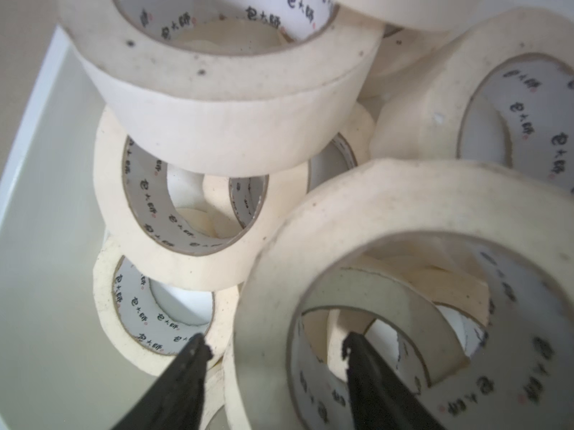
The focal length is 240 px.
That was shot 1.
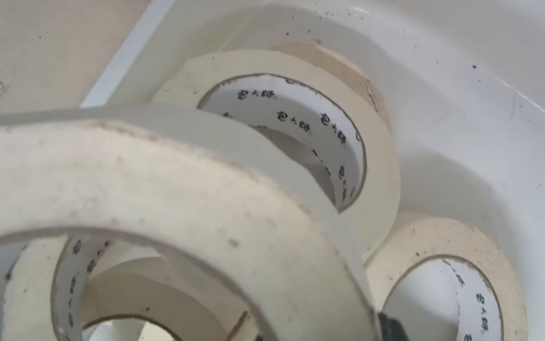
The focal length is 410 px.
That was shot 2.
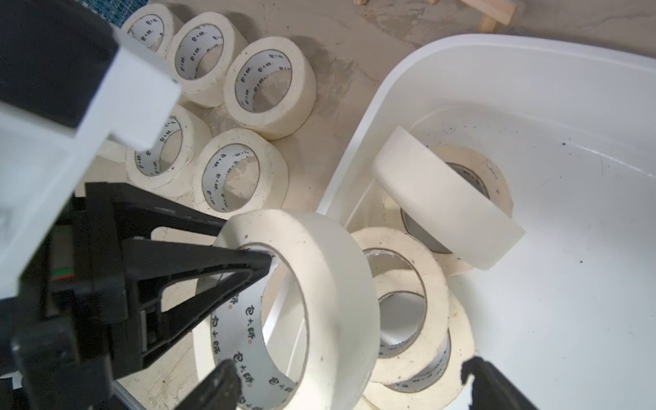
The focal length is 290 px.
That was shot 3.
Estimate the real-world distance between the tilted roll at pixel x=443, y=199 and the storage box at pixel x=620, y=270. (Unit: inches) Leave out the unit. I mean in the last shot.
8.2
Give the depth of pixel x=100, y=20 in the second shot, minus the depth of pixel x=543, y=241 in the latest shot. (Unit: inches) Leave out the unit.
1.7
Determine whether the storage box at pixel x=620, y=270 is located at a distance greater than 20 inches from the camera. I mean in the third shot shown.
no
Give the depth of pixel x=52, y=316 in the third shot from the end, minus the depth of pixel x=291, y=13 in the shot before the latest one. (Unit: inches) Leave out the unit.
-4.5
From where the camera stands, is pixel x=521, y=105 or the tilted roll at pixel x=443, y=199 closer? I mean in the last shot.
tilted roll at pixel x=443, y=199
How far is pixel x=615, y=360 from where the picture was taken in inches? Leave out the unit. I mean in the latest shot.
8.9
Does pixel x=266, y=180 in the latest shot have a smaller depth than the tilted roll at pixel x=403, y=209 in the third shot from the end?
no
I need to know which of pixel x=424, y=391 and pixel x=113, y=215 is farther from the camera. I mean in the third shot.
pixel x=424, y=391
